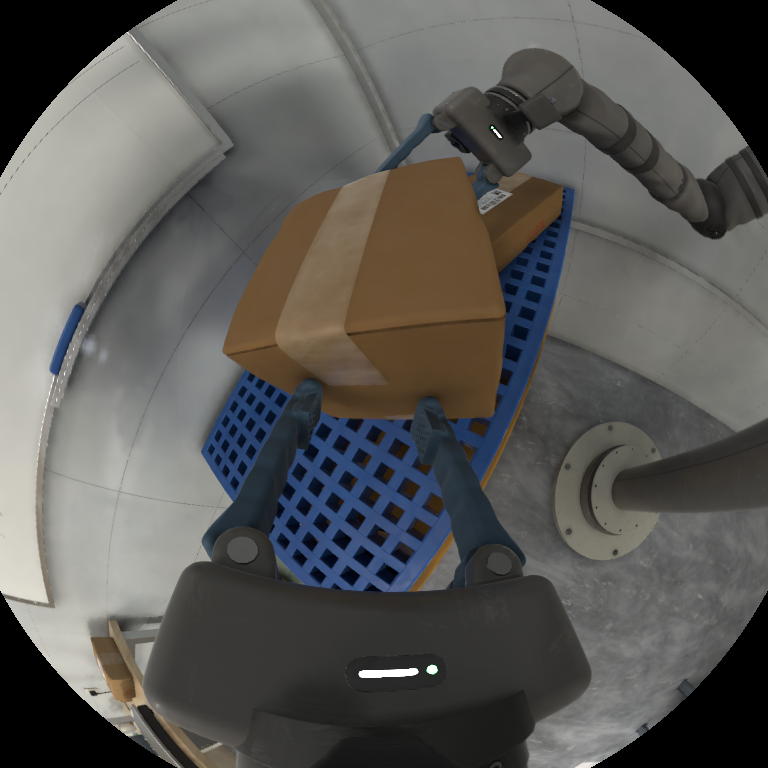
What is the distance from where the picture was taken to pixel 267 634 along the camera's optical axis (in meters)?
0.03

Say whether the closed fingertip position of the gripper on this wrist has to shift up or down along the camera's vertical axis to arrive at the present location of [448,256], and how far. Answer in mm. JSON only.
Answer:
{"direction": "up", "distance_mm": 73}

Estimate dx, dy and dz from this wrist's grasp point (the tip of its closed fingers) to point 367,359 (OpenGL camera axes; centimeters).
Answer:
(0.2, 3.0, 4.5)

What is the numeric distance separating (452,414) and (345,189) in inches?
8.12

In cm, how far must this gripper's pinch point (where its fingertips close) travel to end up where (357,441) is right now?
19.8

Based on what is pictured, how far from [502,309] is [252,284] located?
157 millimetres

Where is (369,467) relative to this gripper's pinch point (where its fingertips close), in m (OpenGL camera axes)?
(-0.009, -0.095, -0.165)

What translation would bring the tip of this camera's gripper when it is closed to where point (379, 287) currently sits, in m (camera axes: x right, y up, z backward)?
(0.009, 0.060, 0.066)

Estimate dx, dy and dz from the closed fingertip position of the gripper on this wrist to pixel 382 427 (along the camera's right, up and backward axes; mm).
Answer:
(9, -42, -181)

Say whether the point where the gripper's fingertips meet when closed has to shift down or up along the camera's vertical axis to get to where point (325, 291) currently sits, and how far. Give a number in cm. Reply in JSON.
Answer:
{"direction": "up", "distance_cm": 6.3}

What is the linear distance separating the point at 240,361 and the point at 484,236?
0.15 meters

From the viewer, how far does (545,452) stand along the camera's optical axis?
85.7 centimetres

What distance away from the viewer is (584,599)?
0.55 metres

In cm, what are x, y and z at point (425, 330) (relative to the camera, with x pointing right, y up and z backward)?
(1.7, 2.1, -10.2)

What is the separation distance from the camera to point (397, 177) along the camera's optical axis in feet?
0.50

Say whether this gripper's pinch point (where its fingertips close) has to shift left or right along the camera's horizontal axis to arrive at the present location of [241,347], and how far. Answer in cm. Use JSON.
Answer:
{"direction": "left", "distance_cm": 7.1}

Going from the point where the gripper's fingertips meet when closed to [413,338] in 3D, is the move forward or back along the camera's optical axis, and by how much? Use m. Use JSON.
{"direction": "back", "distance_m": 0.067}

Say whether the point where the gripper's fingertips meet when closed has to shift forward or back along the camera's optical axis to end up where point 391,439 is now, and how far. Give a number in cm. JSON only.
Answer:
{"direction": "forward", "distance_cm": 17.0}

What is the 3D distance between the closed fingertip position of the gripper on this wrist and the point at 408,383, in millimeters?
37

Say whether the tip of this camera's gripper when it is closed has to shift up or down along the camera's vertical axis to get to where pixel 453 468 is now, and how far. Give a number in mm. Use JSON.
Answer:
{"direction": "down", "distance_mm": 22}
